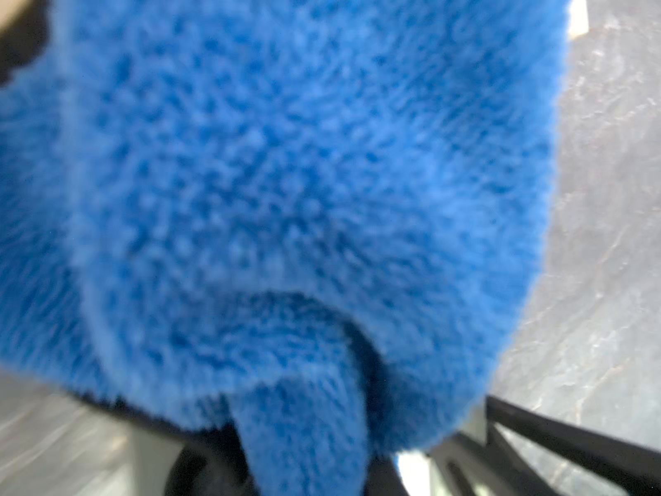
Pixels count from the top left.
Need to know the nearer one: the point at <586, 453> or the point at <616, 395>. Closer: the point at <586, 453>
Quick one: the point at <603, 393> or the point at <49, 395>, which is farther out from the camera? Probably the point at <603, 393>.
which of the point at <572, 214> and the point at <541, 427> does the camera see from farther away The farther one is the point at <572, 214>.
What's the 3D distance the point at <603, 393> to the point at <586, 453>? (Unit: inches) ~7.6 inches
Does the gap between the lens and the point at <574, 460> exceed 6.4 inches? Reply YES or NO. NO
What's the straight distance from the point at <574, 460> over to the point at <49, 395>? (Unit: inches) Roughly 6.7 inches in a straight line.
